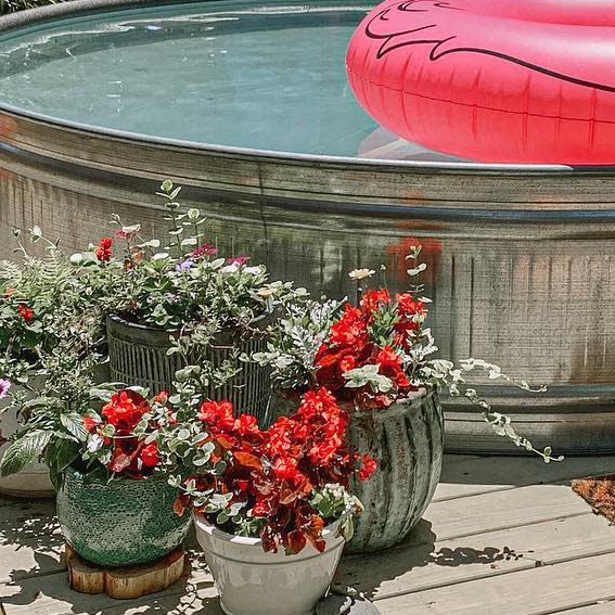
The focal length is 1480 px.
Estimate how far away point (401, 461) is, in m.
3.119
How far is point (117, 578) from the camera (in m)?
3.045
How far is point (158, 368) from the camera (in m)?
3.248
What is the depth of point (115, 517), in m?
2.994
